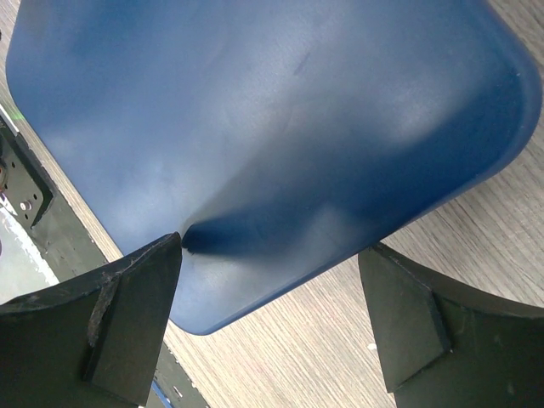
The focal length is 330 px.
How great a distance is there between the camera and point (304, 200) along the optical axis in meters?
0.116

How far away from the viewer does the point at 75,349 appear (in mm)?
72

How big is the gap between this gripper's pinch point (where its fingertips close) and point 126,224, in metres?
0.071

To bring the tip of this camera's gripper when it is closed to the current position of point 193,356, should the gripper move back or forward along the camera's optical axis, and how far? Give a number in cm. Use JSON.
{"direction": "forward", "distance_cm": 14.4}

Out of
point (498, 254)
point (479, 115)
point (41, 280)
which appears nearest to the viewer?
point (479, 115)

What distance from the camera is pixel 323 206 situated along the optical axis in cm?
11.3

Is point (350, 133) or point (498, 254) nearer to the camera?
point (350, 133)

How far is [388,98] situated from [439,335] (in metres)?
0.064

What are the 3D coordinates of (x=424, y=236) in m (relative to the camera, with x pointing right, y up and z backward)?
(0.074, -0.016, -0.163)

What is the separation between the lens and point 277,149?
0.115m

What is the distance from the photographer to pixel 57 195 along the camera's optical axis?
1.060 feet

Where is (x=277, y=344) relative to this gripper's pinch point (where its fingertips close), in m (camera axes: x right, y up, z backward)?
(0.006, -0.083, -0.087)

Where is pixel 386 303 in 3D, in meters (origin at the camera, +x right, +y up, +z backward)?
(0.038, -0.034, -0.111)

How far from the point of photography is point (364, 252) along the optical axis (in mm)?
142

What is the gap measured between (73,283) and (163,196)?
0.207ft

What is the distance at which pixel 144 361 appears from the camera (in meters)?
0.110

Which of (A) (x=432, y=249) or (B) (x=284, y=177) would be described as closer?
(B) (x=284, y=177)

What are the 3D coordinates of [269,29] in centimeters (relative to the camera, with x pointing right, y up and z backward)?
(-0.1, 5.5, -10.5)

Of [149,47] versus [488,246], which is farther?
[488,246]

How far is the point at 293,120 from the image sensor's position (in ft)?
0.360

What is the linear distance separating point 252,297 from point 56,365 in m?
0.081

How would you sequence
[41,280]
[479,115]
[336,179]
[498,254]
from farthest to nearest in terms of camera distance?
1. [41,280]
2. [498,254]
3. [336,179]
4. [479,115]

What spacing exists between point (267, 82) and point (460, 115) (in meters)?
0.059

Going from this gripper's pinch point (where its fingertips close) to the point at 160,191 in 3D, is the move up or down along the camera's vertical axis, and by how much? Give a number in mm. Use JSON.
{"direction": "up", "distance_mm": 23}

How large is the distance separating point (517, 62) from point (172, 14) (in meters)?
0.109

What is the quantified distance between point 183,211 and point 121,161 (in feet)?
0.129

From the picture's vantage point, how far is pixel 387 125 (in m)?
0.098
